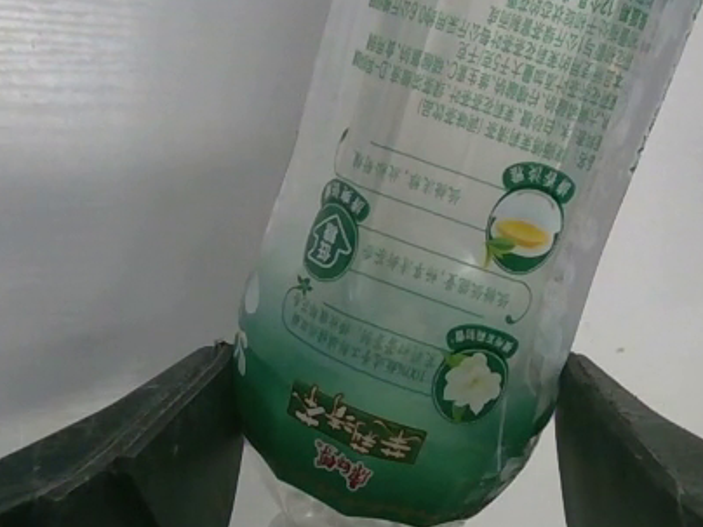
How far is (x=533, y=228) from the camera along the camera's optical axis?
112mm

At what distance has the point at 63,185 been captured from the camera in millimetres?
203

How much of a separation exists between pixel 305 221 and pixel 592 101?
4.8cm

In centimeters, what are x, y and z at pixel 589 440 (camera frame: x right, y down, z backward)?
(3.6, 2.7, -11.1)

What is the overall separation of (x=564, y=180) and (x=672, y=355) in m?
0.242

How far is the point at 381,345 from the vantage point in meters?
0.118

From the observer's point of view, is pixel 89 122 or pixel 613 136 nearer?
pixel 613 136

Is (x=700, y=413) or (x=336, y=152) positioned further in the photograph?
(x=700, y=413)

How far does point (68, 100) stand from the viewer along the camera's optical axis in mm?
200

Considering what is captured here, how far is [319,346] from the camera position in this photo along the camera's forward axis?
12.1 centimetres

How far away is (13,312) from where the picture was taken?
20.2 cm

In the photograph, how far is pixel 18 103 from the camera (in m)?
0.195

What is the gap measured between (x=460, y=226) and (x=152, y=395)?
0.053m

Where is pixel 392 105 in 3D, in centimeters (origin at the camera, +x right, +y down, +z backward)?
(0.6, -2.3, -11.1)

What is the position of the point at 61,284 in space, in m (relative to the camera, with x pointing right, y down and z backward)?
(-0.075, 0.006, -0.206)

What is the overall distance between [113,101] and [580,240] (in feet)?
0.451

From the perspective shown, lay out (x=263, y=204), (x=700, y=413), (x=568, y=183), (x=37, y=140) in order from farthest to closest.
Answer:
(x=700, y=413) > (x=263, y=204) > (x=37, y=140) > (x=568, y=183)

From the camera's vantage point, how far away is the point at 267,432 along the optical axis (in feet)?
0.425

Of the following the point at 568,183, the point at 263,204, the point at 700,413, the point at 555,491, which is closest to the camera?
the point at 568,183

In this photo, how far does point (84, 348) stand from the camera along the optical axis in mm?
210

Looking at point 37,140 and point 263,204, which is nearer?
point 37,140

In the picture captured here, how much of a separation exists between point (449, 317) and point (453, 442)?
2.1cm
